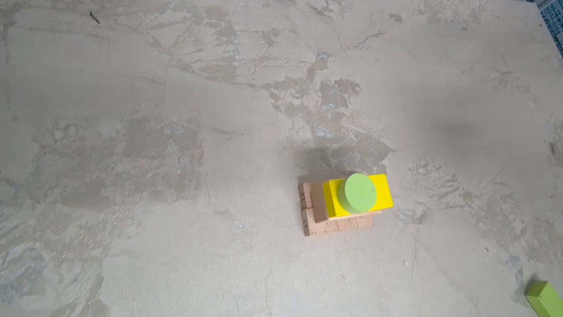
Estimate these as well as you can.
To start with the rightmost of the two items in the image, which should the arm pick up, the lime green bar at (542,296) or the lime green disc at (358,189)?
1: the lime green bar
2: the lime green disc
1
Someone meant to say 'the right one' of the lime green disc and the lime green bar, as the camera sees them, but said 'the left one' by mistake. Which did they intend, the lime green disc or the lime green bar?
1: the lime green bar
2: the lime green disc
1
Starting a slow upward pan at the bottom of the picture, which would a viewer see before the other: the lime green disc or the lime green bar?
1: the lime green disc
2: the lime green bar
2
